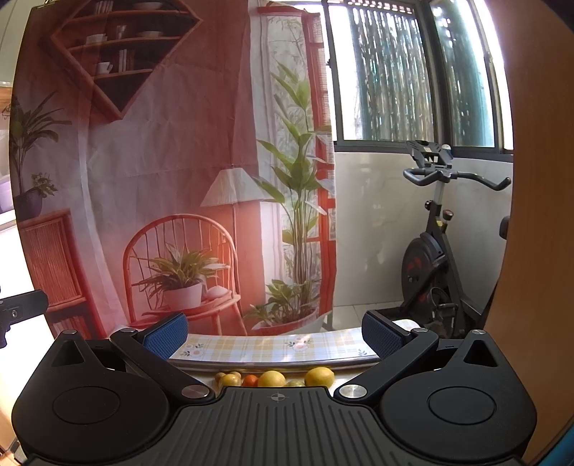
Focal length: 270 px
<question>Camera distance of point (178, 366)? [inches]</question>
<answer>About 22.4 inches</answer>
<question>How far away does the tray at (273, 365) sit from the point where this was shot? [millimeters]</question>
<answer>About 553 millimeters</answer>
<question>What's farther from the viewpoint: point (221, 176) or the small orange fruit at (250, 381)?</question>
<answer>Point (221, 176)</answer>
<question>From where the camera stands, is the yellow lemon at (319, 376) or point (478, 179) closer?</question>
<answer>The yellow lemon at (319, 376)</answer>
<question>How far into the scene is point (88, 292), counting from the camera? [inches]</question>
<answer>About 27.5 inches</answer>
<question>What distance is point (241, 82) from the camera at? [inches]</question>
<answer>About 31.6 inches</answer>
